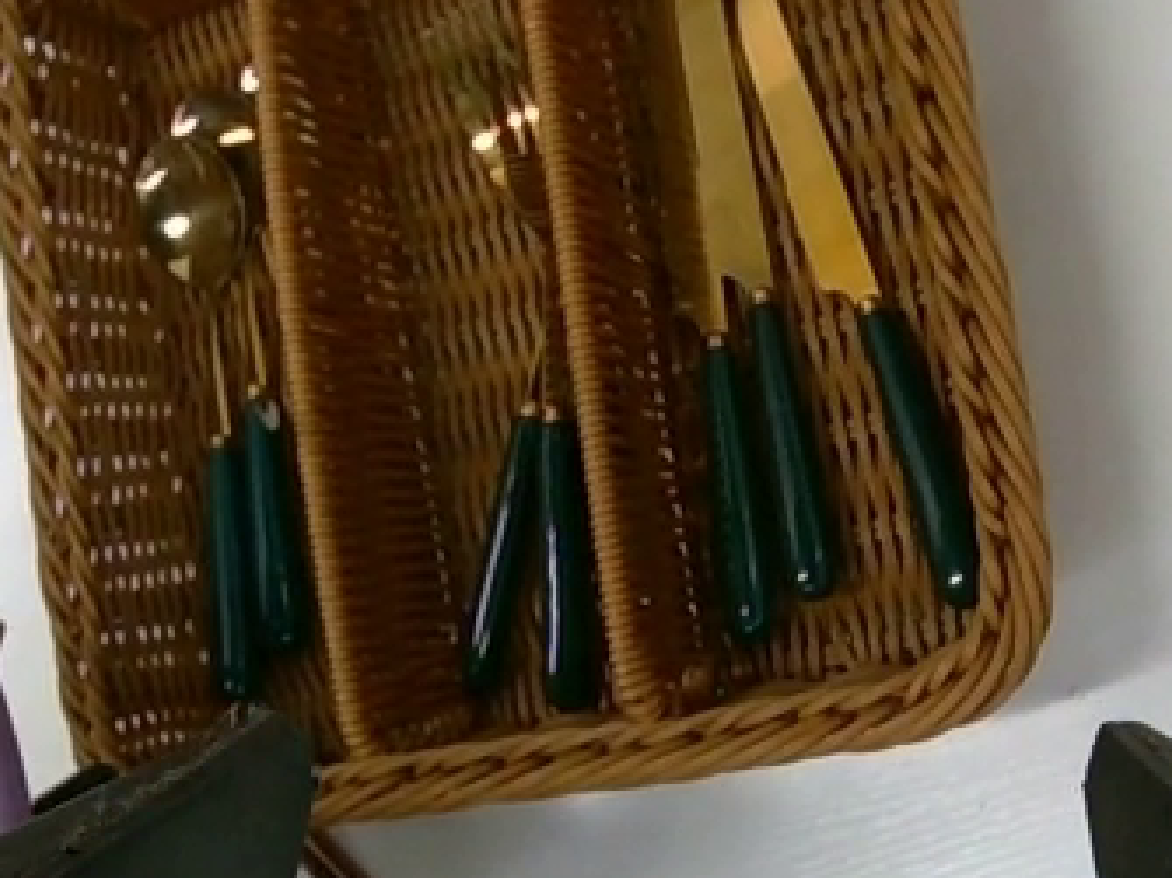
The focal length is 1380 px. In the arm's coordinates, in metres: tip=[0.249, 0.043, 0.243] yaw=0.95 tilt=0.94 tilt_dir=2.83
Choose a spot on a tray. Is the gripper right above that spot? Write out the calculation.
Tray: pixel (645, 750)
Where the gripper would land: (1020, 672)
Gap right in the picture ≈ -0.090 m
Gap up in the picture ≈ -0.022 m
Picture right, in the arm's axes = (cos(yaw), sin(yaw)) = (cos(0.95), sin(0.95)) = (0.582, 0.813)
Picture up, in the arm's axes = (-sin(yaw), cos(yaw)) = (-0.813, 0.582)
Move = gap right × picture right + gap up × picture up = -0.090 × (0.582, 0.813) + (-0.022) × (-0.813, 0.582) = (-0.034, -0.086) m
New position = tip + move = (0.249, 0.043) + (-0.034, -0.086) = (0.215, -0.043) m
Distance to move = √((-0.034)² + (-0.086)²) = 0.092 m
Lined up (within 0.02 m)? 0.092 ≥ 0.02, so no
